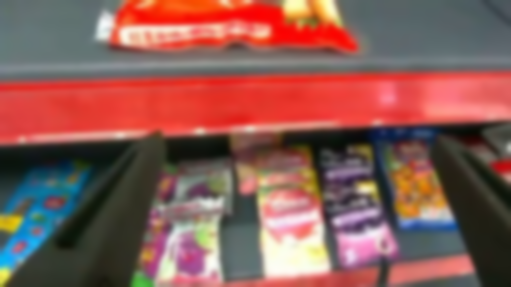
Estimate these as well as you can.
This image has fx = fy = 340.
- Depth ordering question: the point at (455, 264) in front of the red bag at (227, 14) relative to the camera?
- No.
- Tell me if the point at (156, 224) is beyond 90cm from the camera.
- No.
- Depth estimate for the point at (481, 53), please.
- Approx. 26.9cm.
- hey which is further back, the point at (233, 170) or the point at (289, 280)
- The point at (233, 170).
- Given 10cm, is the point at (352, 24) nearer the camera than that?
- No.
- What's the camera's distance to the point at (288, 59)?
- Approx. 24.6cm.
